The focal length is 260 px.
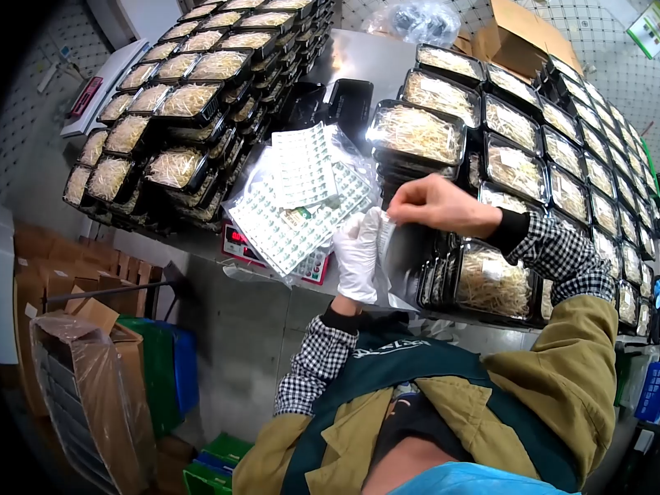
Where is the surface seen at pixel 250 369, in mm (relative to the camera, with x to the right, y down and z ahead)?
(-565, 816, 1545)

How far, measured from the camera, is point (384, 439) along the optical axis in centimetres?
17.7

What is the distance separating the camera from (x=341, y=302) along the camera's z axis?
1.159 feet

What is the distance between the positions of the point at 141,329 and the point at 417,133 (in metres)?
1.309

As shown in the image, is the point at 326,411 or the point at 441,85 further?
the point at 441,85

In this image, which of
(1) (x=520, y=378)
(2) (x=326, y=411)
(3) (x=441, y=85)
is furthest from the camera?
(3) (x=441, y=85)

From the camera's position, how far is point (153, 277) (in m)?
1.459

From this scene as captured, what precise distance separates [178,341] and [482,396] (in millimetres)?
1482

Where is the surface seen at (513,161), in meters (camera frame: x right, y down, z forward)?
(0.364, -0.179, 0.397)

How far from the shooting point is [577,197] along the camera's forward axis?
1.276 feet

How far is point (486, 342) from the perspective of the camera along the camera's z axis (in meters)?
1.356

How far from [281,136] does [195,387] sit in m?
1.565

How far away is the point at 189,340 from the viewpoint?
1.286 meters

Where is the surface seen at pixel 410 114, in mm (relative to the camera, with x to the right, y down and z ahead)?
(147, -260, 426)

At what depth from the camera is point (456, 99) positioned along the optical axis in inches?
17.31

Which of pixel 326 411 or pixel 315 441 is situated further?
pixel 326 411

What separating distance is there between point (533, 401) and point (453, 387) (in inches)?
3.30

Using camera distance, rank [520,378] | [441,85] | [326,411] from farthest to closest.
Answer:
[441,85]
[326,411]
[520,378]

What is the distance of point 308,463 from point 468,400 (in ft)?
0.543

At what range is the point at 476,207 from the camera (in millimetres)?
252

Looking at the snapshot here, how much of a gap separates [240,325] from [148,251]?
113.9 centimetres

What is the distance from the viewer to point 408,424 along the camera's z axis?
186 mm

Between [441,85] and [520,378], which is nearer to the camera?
[520,378]
